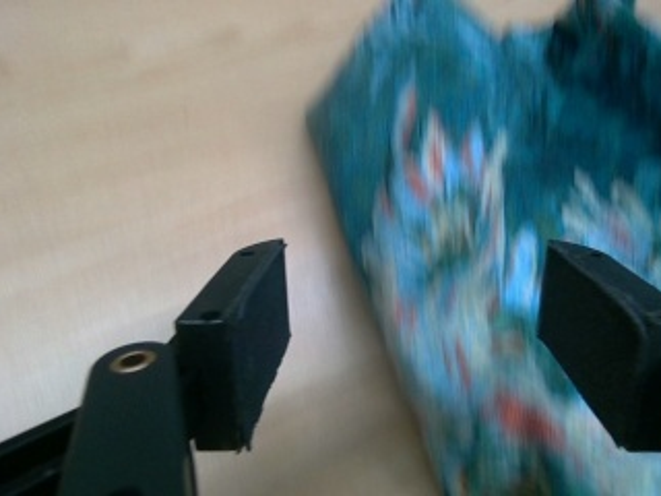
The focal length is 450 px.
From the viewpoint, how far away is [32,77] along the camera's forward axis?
0.183m

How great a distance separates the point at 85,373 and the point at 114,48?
14.2 centimetres

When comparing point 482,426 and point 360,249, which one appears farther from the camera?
point 360,249

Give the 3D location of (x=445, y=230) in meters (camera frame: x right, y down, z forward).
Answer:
(0.040, -0.006, 0.154)

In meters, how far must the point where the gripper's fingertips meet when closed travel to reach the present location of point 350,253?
0.047

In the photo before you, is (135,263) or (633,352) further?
(135,263)

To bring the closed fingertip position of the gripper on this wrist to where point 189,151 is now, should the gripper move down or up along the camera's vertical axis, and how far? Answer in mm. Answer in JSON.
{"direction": "up", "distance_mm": 44}

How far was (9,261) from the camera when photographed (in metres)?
0.141

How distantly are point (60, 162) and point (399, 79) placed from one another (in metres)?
0.127

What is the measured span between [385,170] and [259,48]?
0.097 m

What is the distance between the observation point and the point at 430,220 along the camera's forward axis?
0.512 feet

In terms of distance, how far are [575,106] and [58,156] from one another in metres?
0.207

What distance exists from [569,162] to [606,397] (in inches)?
5.40

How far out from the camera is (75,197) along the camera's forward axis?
0.512ft

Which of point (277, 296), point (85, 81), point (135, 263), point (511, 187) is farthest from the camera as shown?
point (85, 81)

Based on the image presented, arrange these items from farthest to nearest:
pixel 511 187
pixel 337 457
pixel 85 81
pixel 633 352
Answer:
pixel 85 81, pixel 511 187, pixel 337 457, pixel 633 352

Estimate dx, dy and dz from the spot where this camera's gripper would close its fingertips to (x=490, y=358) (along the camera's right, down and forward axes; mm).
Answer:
(28, 26, 19)

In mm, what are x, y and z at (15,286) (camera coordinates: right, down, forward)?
(-91, 11, 137)

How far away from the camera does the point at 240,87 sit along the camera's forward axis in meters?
0.196

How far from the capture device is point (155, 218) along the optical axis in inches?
6.12

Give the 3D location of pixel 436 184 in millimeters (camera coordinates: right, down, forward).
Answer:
(39, -23, 162)

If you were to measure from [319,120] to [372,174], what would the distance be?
0.037 metres

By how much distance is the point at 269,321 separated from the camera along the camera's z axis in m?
0.090

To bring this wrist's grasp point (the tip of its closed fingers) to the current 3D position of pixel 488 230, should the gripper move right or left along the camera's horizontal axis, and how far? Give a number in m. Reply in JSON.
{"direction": "right", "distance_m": 0.036}

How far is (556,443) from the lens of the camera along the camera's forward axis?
0.118 m

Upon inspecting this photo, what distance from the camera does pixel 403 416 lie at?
129mm

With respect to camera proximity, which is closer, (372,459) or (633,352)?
(633,352)
